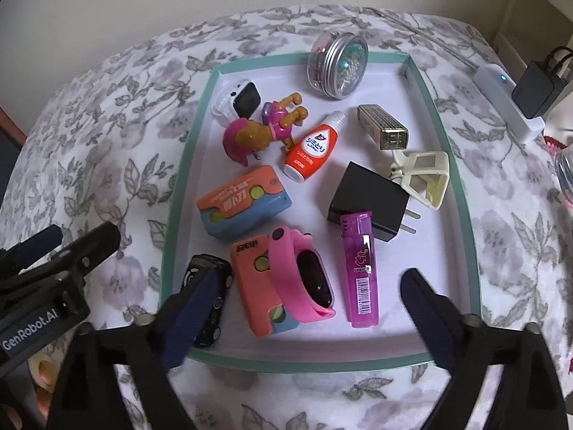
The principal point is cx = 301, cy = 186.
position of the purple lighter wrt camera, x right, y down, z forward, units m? (0.034, 0.047, 0.148)
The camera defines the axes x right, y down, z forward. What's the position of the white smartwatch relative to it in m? (-0.064, -0.094, 0.214)
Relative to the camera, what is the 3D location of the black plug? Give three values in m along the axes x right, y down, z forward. (0.042, -0.001, 0.164)
